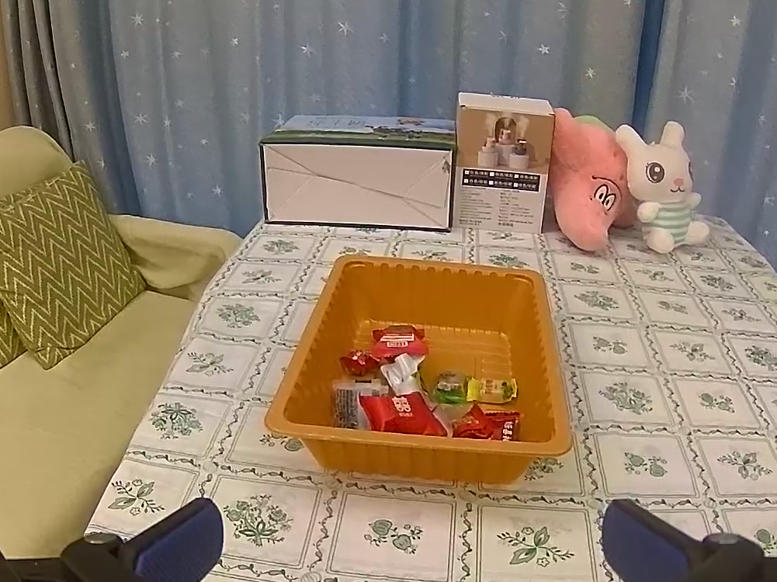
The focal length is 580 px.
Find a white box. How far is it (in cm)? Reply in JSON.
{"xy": [359, 180], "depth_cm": 79.1}
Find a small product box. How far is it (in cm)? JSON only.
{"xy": [503, 164], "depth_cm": 78.3}
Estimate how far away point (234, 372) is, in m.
0.546
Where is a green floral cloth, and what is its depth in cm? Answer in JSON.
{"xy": [701, 370], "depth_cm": 57.2}
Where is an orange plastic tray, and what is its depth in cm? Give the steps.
Pixel: (305, 347)
Opposite edges: (291, 360), (562, 381)
Size in the image = √((562 − 291)² + (381 − 360)²) = 272 px
Actual size ≈ 21.7 cm
Distance from the camera = focal length × actual size / size in the image = 580 × 21.7 / 272 = 46.3 cm
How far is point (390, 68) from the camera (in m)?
1.045
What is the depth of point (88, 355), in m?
1.117
